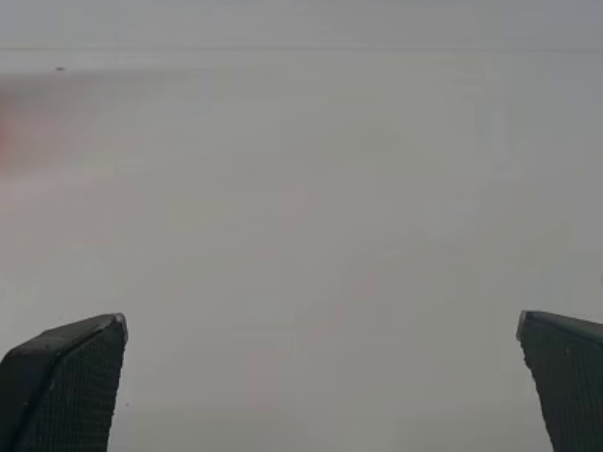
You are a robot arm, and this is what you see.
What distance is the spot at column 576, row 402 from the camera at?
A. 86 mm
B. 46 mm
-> A. 86 mm
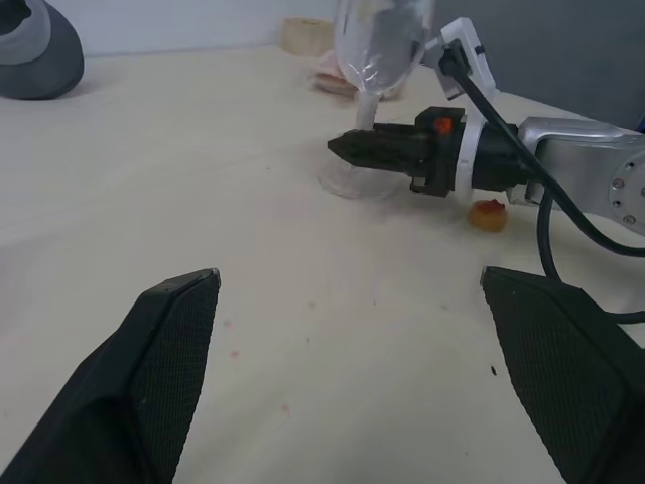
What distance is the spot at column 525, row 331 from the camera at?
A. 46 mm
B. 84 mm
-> B. 84 mm
